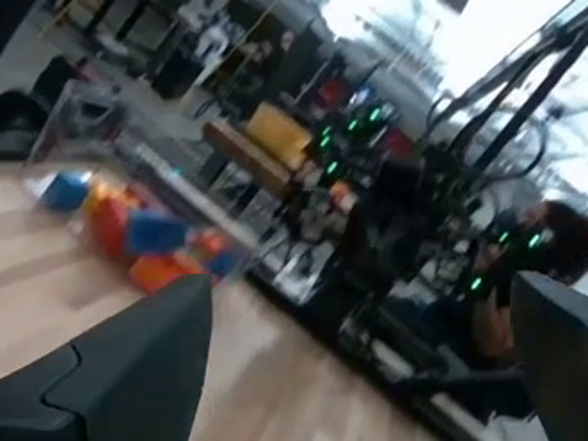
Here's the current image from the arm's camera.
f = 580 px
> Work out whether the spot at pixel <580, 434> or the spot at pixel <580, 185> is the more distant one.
the spot at pixel <580, 185>
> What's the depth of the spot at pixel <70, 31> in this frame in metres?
4.95 m
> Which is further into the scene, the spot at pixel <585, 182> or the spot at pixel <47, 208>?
the spot at pixel <585, 182>
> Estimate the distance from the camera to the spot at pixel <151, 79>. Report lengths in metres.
5.06 m
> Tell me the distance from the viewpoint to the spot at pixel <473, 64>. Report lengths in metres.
4.92 m
